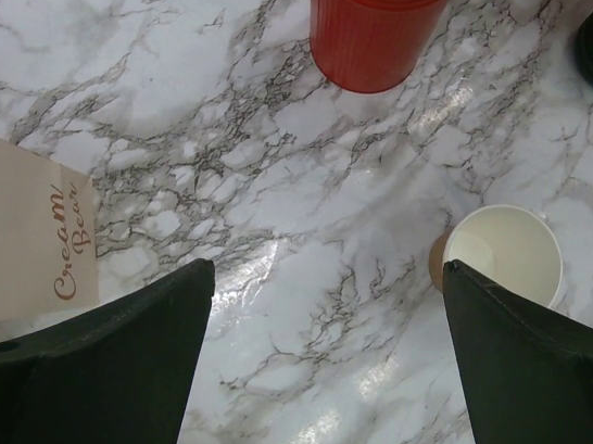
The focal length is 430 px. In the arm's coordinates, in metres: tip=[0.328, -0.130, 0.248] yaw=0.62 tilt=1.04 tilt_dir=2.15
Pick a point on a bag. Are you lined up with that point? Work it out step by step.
Bag: at (43, 200)
Going straight down, the gripper lands at: (317, 280)
Error right in the picture ≈ -0.194 m
Error up in the picture ≈ 0.054 m
Picture right, in the arm's axes = (cos(yaw), sin(yaw)) = (cos(0.62), sin(0.62)) = (0.814, 0.581)
Picture up, in the arm's axes = (-sin(yaw), cos(yaw)) = (-0.581, 0.814)
Move = error right × picture right + error up × picture up = -0.194 × (0.814, 0.581) + 0.054 × (-0.581, 0.814) = (-0.189, -0.069) m
Goal = tip + move = (0.328, -0.130) + (-0.189, -0.069) = (0.139, -0.199) m
Distance to move = √((-0.189)² + (-0.069)²) = 0.201 m
Lined up (within 0.02 m)? 0.201 ≥ 0.02, so no
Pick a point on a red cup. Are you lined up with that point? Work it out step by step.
Red cup: at (371, 27)
Going straight down, the gripper lands at: (317, 280)
Error right in the picture ≈ 0.033 m
Error up in the picture ≈ 0.169 m
Picture right, in the arm's axes = (cos(yaw), sin(yaw)) = (cos(0.62), sin(0.62)) = (0.814, 0.581)
Picture up, in the arm's axes = (-sin(yaw), cos(yaw)) = (-0.581, 0.814)
Move = error right × picture right + error up × picture up = 0.033 × (0.814, 0.581) + 0.169 × (-0.581, 0.814) = (-0.071, 0.157) m
Goal = tip + move = (0.328, -0.130) + (-0.071, 0.157) = (0.257, 0.027) m
Distance to move = √((-0.071)² + 0.157²) = 0.172 m
Lined up (within 0.02 m)? 0.172 ≥ 0.02, so no
